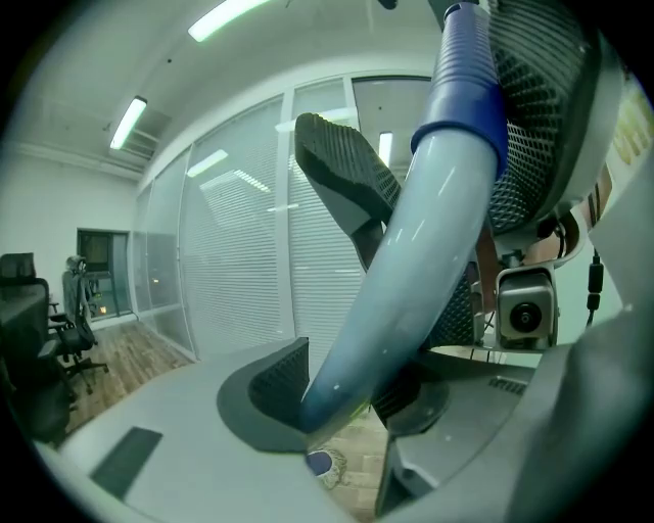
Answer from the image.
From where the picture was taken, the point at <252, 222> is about 92cm away.
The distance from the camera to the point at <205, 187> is 105cm.
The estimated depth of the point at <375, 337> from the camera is 6cm.
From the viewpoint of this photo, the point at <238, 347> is 100cm away.
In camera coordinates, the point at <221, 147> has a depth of 101cm.
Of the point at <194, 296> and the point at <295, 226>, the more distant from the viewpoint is the point at <194, 296>.
